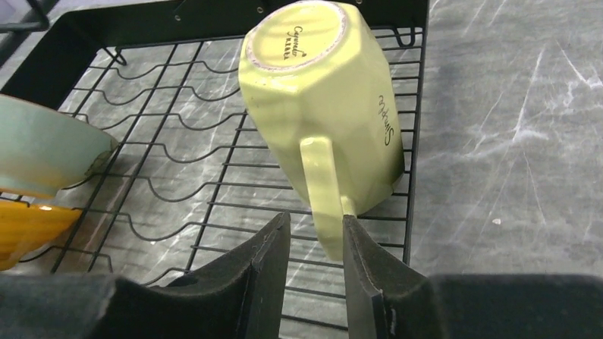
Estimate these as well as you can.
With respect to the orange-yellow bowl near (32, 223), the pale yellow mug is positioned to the right in the frame.
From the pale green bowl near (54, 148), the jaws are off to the right as seen in the photo.
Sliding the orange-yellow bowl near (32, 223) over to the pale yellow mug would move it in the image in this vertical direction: up.
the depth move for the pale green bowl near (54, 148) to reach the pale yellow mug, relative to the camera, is closer
